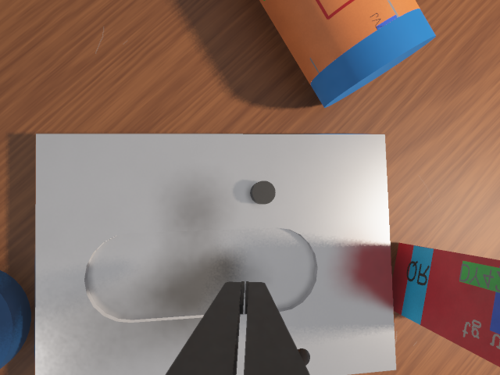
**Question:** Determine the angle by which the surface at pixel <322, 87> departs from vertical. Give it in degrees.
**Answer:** ~3 degrees

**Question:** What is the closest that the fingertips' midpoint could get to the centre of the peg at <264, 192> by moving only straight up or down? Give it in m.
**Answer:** ~0.043 m

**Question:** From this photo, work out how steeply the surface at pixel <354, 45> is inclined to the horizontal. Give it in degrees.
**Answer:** ~37 degrees

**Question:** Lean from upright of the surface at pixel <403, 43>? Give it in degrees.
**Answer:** ~88 degrees

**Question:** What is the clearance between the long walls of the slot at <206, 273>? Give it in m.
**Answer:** ~0.045 m

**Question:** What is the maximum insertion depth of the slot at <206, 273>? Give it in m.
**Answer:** ~0.005 m

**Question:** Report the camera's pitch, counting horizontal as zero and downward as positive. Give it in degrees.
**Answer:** ~81 degrees

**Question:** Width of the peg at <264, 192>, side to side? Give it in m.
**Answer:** ~0.012 m

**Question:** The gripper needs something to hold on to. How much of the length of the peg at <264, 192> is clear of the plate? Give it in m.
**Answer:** ~0.008 m

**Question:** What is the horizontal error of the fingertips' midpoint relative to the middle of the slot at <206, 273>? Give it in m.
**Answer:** ~0.015 m

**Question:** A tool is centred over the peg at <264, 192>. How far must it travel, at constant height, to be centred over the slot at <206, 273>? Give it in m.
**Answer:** ~0.052 m

